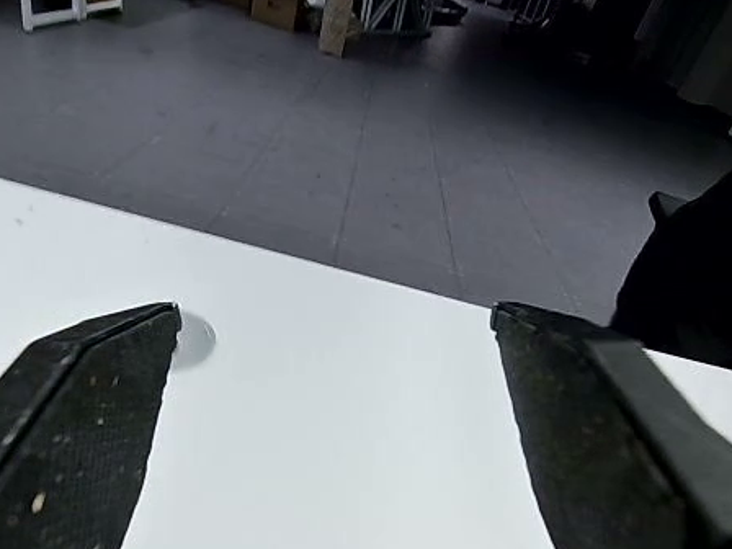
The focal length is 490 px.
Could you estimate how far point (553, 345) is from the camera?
3.05 inches

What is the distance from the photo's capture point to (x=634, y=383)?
0.222 ft

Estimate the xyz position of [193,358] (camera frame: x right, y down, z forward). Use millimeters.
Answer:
(-113, 55, 317)

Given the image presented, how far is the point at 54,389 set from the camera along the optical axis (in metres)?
0.06

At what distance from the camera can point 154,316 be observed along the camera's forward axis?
88 millimetres

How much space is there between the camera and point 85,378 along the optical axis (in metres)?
0.07

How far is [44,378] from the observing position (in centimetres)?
6.1

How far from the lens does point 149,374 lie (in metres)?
0.09

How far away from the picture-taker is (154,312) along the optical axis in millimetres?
89

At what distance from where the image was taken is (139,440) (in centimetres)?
8.3
